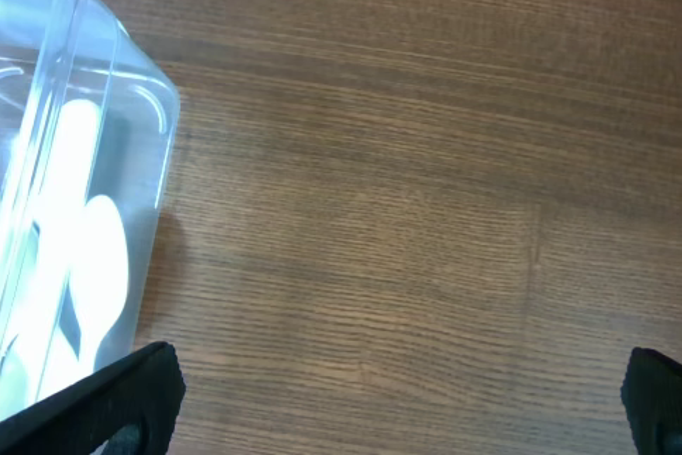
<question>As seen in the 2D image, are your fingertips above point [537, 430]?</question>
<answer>yes</answer>
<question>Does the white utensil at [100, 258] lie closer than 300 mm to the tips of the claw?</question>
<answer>yes</answer>
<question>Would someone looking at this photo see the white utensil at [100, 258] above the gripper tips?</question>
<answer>yes</answer>
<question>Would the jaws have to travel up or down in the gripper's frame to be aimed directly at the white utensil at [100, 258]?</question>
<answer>down</answer>
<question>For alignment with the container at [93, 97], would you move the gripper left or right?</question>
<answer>left</answer>
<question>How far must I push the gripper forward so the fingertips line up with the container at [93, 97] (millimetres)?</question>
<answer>153 mm</answer>
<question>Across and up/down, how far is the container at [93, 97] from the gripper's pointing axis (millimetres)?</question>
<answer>left by 154 mm and up by 24 mm</answer>
